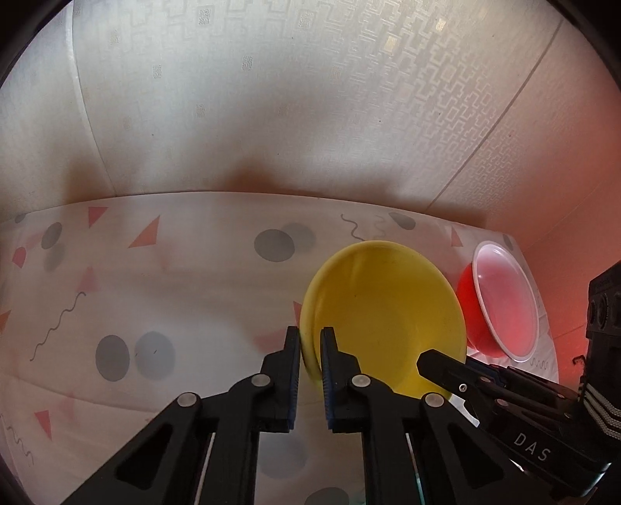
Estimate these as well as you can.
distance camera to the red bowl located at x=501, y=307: 19.5 cm
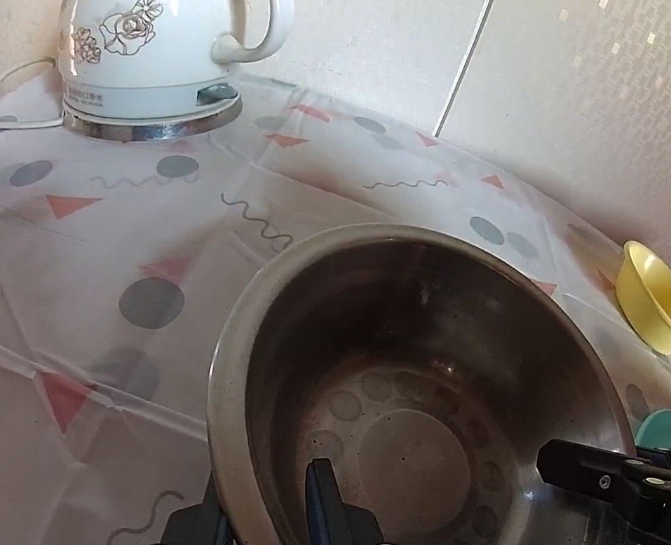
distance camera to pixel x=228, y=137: 30.9 cm
